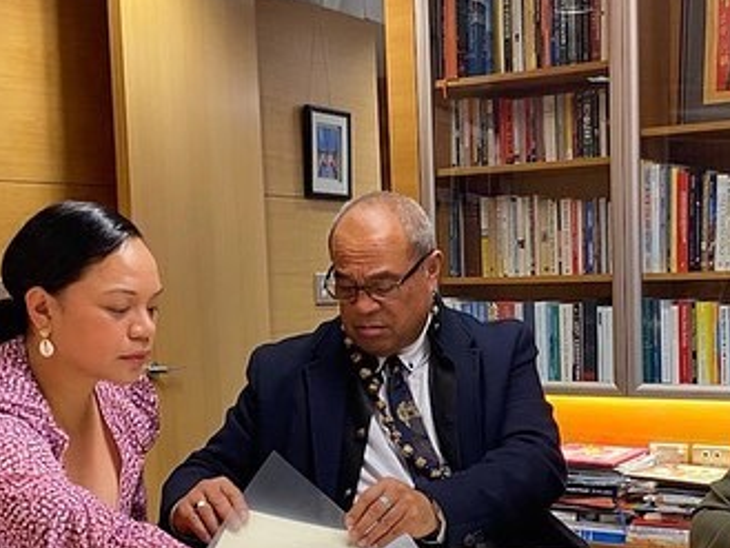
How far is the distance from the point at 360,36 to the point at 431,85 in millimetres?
1370

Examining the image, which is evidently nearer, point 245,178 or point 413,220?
point 413,220

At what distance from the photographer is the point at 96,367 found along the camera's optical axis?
1.81 meters

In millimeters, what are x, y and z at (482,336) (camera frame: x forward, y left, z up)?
(2414, -231, -122)

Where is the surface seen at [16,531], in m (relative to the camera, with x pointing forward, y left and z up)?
(1.49, 0.41, -0.31)

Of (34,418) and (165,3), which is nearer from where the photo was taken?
(34,418)

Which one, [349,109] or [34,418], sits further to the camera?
[349,109]

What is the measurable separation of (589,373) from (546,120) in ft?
2.34

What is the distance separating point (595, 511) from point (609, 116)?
105 cm

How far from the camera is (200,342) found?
3807 mm

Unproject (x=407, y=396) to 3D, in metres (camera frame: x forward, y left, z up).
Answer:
(2.33, -0.08, -0.23)

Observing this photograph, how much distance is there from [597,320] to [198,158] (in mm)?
1336

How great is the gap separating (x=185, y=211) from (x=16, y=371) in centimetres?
203

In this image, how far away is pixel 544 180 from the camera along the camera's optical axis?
3455 mm

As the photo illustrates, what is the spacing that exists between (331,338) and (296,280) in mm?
2103

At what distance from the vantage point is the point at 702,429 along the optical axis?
10.2 ft

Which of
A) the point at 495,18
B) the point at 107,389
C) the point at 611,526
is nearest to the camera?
the point at 107,389

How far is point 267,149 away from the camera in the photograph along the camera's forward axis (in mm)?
4396

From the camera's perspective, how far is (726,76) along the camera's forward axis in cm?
314

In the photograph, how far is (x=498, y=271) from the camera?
3507 mm

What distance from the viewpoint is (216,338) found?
3.88 metres

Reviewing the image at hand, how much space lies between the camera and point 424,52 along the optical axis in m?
3.58

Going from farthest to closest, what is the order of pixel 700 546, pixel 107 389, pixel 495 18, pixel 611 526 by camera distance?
pixel 495 18 > pixel 611 526 > pixel 107 389 > pixel 700 546
